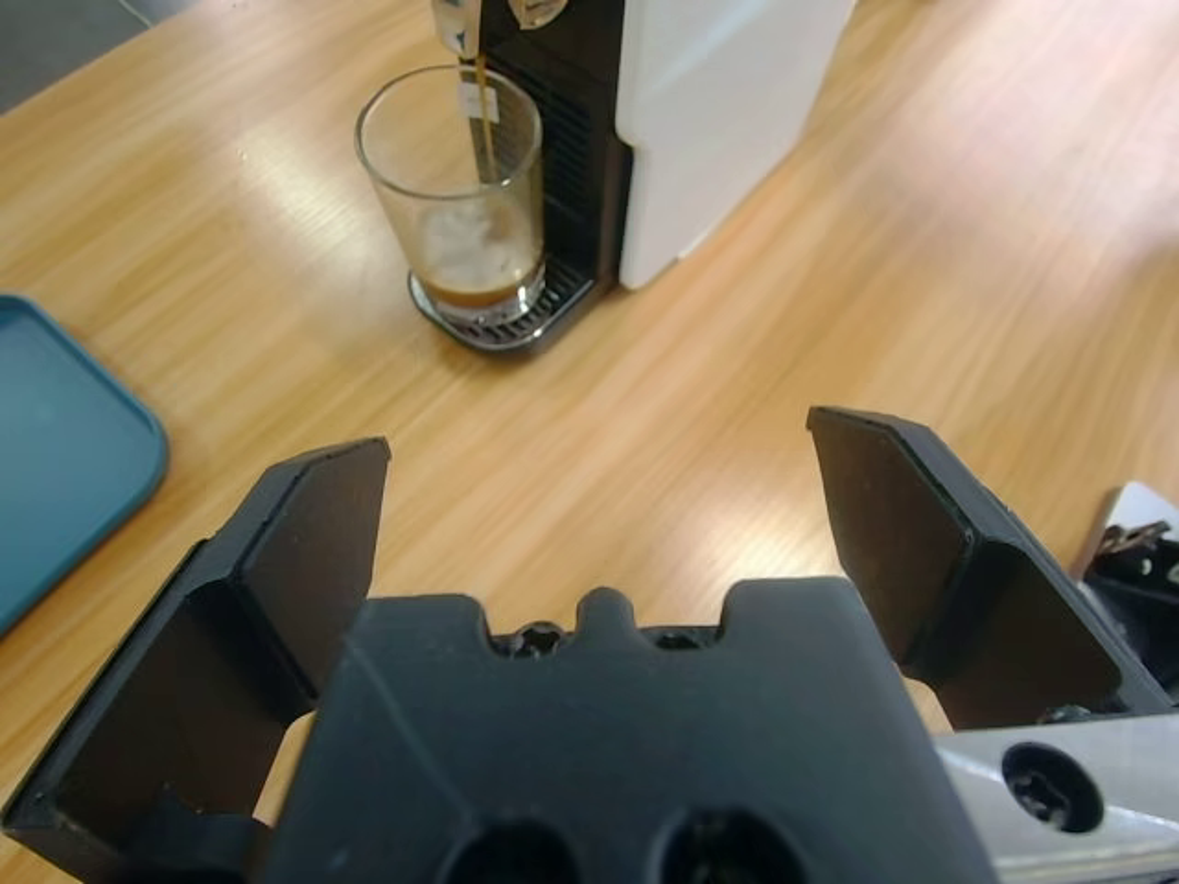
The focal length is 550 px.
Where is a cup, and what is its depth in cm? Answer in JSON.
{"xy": [448, 137], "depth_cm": 24.4}
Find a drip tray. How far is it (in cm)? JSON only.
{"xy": [571, 290], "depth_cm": 28.5}
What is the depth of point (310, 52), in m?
0.37
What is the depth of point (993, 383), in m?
0.31
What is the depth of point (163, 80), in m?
0.35
